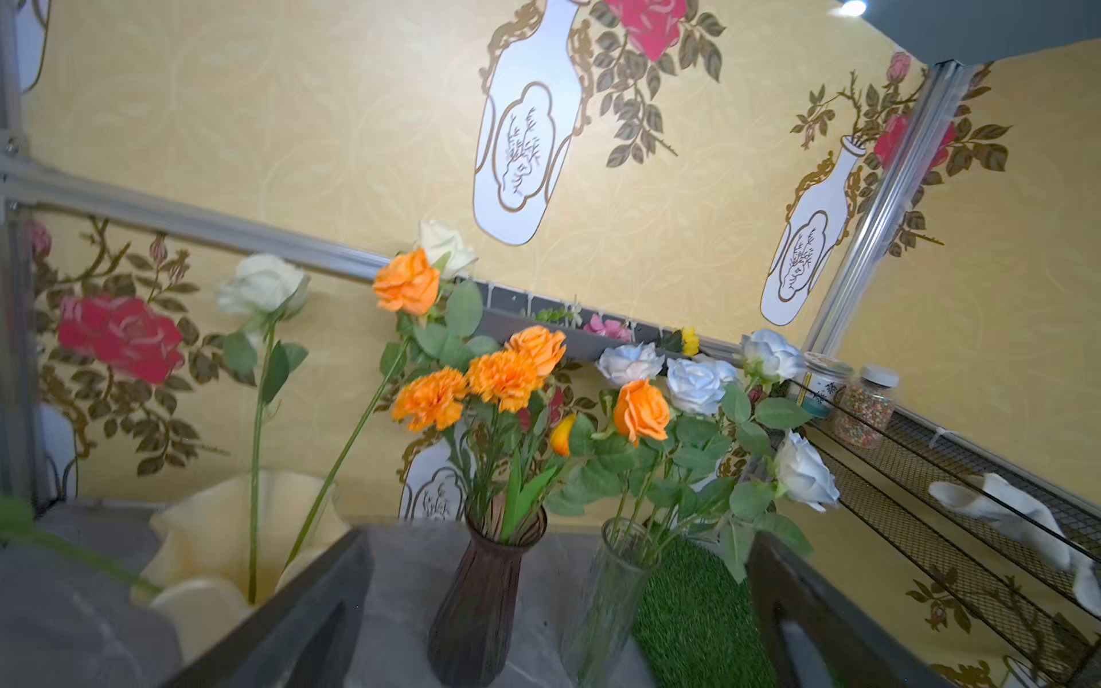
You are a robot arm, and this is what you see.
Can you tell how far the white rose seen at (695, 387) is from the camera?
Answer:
17.4 in
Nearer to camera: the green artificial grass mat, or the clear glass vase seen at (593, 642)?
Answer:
the clear glass vase
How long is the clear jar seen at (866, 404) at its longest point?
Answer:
4.7 in
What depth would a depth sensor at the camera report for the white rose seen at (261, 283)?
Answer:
15.3 in
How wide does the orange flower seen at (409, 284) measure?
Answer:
2.5 in
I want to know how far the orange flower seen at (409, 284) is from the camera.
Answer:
14.5 in
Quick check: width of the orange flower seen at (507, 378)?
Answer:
2.5 in
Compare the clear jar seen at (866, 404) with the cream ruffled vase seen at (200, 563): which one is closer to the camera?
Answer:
the cream ruffled vase
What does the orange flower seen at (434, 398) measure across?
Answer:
2.8 in
